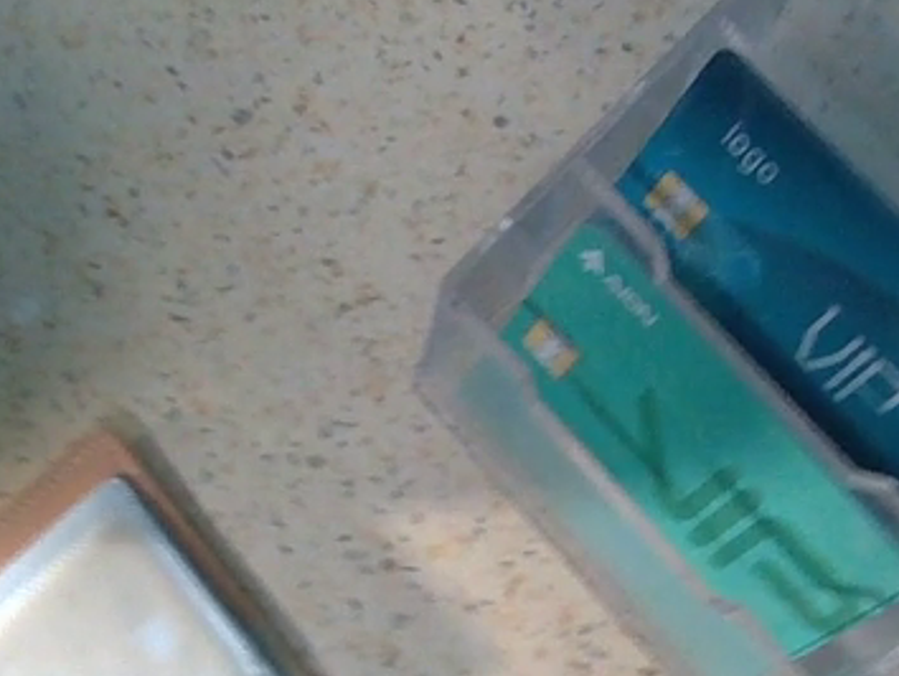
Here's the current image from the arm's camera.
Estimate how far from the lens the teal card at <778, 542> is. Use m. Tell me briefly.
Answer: The teal card at <778, 542> sits 0.182 metres from the camera.
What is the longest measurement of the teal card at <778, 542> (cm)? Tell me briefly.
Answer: From one end to the other, the teal card at <778, 542> is roughly 8.5 centimetres.
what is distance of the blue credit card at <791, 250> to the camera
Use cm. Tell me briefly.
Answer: From the viewpoint of this photo, the blue credit card at <791, 250> is 17.5 centimetres away.
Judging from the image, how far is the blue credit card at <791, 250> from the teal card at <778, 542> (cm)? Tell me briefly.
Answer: Straight-line distance, the blue credit card at <791, 250> to the teal card at <778, 542>: 5.3 centimetres.
